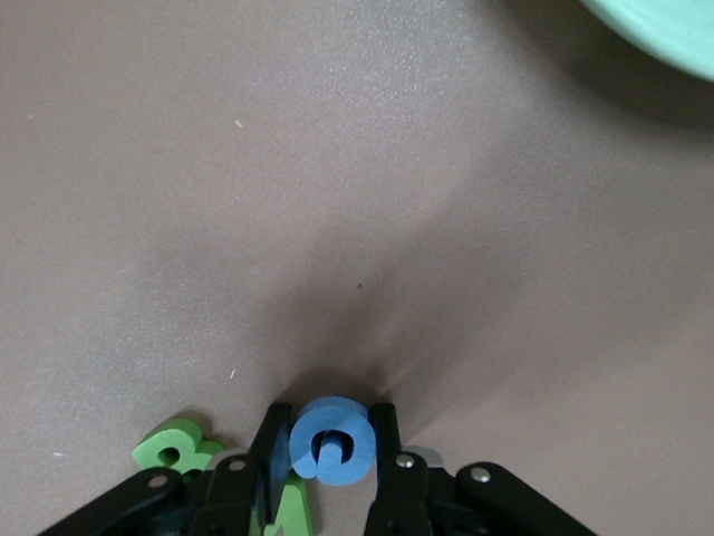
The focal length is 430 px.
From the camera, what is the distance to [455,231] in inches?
5.67

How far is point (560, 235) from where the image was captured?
0.144m

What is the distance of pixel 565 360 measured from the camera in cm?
15.3

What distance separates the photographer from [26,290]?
0.486 feet

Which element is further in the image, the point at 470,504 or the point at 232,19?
the point at 232,19

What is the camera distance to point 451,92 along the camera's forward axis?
13.5 cm

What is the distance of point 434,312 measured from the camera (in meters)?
0.149

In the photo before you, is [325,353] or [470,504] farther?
[325,353]

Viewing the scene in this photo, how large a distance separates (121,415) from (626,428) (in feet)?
0.610

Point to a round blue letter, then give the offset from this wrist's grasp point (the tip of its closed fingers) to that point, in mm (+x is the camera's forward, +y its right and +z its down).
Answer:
(335, 448), offset (-22, 3, -1)

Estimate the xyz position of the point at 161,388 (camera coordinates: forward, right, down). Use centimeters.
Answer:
(15.5, -7.2, 4.3)

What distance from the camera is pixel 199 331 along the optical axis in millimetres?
151

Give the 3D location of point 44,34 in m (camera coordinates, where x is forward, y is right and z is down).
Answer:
(0.133, -0.098, -0.073)

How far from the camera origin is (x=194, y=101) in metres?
0.136

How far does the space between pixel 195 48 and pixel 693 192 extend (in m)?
0.167

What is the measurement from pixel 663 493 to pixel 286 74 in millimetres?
203

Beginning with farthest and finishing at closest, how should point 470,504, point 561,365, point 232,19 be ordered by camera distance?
point 561,365
point 232,19
point 470,504

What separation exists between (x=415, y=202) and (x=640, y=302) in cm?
8.6
